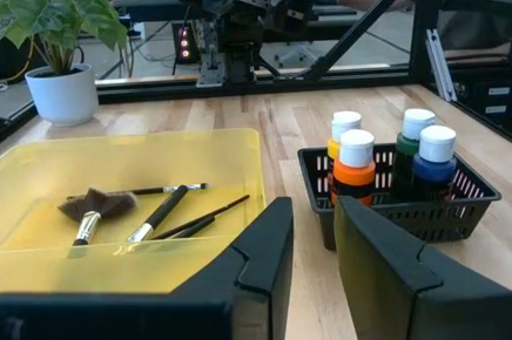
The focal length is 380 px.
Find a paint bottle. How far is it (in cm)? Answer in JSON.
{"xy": [354, 165], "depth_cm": 30.2}
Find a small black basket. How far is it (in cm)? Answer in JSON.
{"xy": [439, 222], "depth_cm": 31.8}
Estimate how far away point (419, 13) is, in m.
0.71
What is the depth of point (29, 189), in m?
0.40
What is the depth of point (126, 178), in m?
0.42
